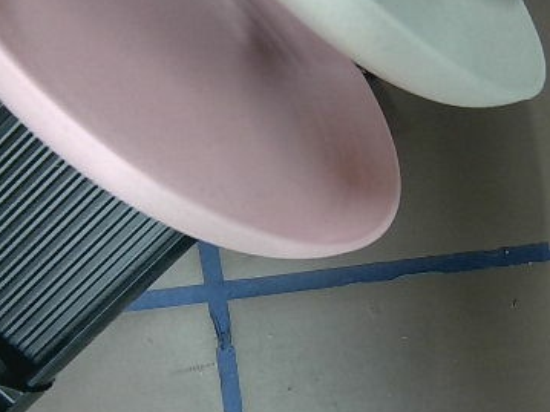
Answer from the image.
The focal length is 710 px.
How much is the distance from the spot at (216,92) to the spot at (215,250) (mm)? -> 124 mm
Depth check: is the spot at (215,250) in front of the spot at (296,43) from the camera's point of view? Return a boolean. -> false
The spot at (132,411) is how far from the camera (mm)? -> 386 mm
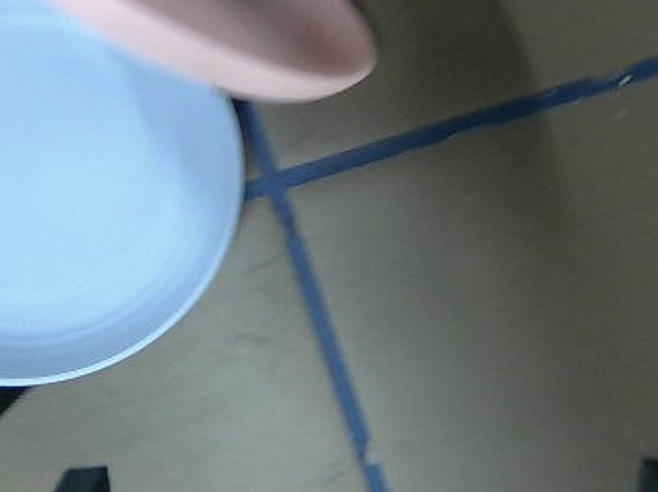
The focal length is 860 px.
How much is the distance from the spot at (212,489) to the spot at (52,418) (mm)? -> 91 mm
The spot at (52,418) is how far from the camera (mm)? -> 453 mm
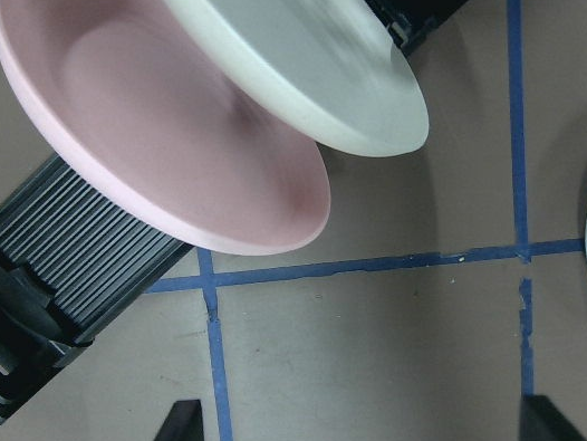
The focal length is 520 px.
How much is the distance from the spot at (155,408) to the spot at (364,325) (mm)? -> 175 mm
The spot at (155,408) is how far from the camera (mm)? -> 408 mm
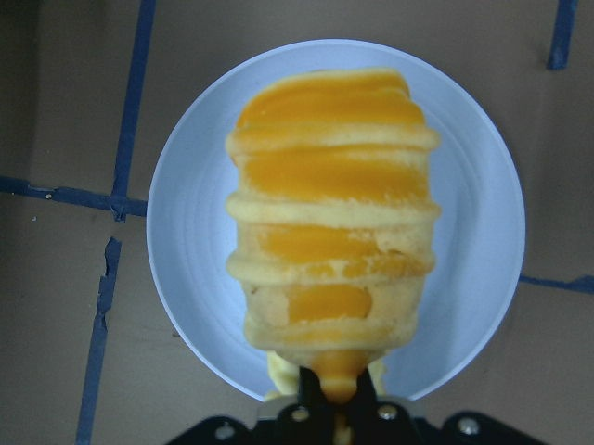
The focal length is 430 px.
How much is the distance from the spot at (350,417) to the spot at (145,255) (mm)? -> 188 mm
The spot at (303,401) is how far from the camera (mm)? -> 121 mm
